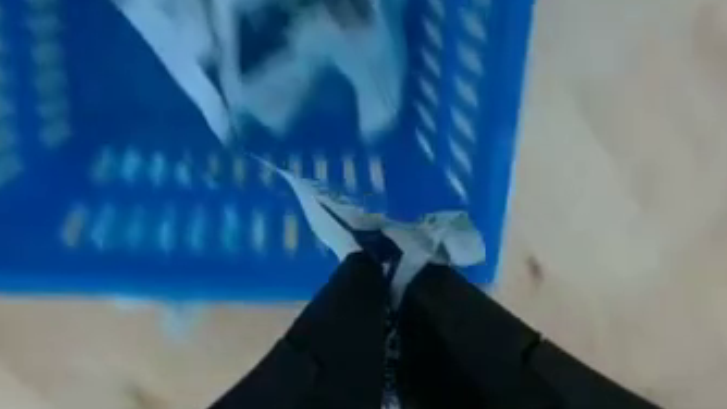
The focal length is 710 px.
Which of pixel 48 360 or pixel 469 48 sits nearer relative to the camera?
pixel 469 48

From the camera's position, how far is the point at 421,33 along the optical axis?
0.564 ft

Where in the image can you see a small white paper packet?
[382, 222]

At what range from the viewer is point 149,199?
16.7 centimetres

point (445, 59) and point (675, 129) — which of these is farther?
point (675, 129)

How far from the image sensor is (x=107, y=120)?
0.184m

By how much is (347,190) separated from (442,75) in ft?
0.123

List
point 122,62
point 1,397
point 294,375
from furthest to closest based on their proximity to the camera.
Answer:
point 1,397, point 122,62, point 294,375

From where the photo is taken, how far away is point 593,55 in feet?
0.619

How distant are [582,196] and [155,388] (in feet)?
0.474

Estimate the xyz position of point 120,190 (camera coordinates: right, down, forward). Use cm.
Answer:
(-5.9, -0.3, 16.8)

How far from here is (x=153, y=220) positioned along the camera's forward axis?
16.0 cm

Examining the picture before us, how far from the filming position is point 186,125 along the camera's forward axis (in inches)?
7.35

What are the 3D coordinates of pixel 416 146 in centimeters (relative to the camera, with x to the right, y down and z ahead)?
(1.3, -1.5, 18.1)

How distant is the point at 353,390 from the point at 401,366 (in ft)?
0.095

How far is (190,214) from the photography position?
16.3 centimetres

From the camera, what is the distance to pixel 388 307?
8.7 centimetres

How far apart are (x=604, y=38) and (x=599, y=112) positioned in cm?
2.0
